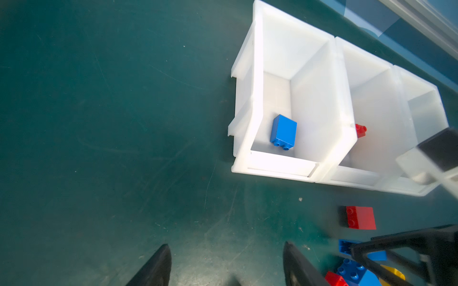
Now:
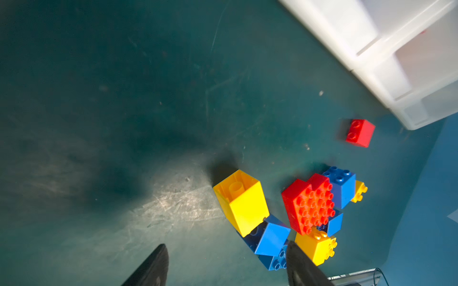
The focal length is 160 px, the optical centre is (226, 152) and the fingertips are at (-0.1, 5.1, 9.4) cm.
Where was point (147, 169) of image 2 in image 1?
out of view
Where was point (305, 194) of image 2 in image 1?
out of view
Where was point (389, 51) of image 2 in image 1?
[332, 169]
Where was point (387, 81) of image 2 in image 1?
[350, 179]
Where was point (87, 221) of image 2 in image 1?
out of view
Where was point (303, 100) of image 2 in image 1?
[285, 210]
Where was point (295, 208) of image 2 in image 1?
out of view
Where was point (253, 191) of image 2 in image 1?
out of view
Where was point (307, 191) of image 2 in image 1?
out of view
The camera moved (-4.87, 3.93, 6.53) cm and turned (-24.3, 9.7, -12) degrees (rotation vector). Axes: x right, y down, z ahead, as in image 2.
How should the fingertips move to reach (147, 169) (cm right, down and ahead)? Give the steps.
In image 1: out of view, so can't triangulate
Depth by eye ≈ 11.7 cm
Right of the camera = (x - centre x) * depth / focal length = (147 - 226) * 11.7 / 160 = -5.8 cm
Down from the camera = (y - centre y) * depth / focal length = (169 - 152) * 11.7 / 160 = 1.2 cm
From the fingertips = (right, down, depth) - fingertips = (-5.8, 1.2, 11.7) - (-0.1, 5.1, 9.4) = (-5.7, -3.9, 2.3) cm
Between the fingers? no
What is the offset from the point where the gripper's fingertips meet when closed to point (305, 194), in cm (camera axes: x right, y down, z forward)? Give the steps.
In image 1: out of view, so can't triangulate
Depth by eye ≈ 19.0 cm
Right of the camera ≈ 9.4 cm
Down from the camera ≈ 4.6 cm
From the fingertips = (right, down, depth) - fingertips = (9.4, 4.6, 19.0) - (-0.1, 5.1, 9.4) = (9.5, -0.5, 9.6) cm
Between the fingers? no
